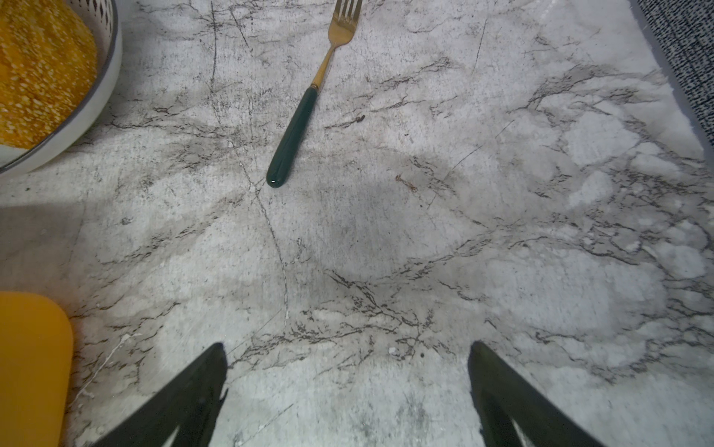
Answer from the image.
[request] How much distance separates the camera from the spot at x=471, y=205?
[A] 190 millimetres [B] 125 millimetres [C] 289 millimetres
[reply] [A]
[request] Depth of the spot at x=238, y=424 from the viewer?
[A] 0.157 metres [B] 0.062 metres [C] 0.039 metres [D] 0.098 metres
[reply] [A]
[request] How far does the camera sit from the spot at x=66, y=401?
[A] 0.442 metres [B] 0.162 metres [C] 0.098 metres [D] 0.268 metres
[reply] [B]
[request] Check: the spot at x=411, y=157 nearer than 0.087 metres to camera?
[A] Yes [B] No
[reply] [B]
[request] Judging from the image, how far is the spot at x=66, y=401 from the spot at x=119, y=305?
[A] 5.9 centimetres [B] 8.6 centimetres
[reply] [A]
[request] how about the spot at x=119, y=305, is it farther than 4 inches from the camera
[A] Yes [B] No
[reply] [A]
